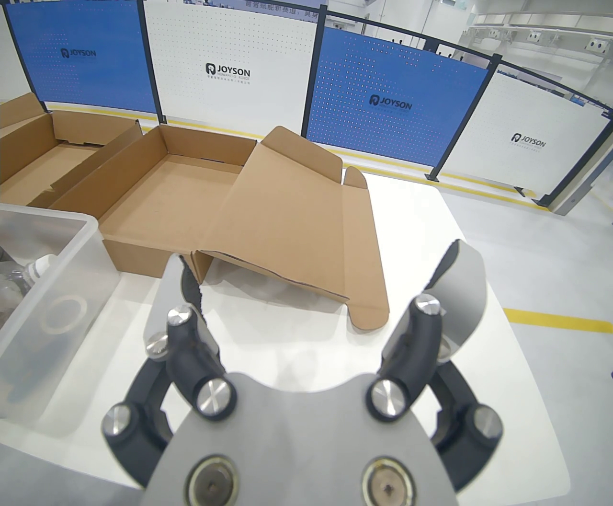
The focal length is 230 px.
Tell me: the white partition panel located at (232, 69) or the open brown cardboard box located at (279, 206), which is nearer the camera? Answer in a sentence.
Depth-wise, of the white partition panel located at (232, 69) and the open brown cardboard box located at (279, 206), the nearer is the open brown cardboard box.
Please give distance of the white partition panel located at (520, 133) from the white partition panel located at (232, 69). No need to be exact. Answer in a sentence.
The real-world distance between the white partition panel located at (520, 133) and the white partition panel located at (232, 69) is approximately 2774 millimeters.
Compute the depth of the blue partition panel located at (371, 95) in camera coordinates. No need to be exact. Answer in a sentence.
Looking through the camera, the blue partition panel located at (371, 95) is about 2061 millimeters away.
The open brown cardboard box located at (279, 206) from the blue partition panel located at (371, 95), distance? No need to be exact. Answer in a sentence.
Between the open brown cardboard box located at (279, 206) and the blue partition panel located at (371, 95), the distance is 2223 millimeters.
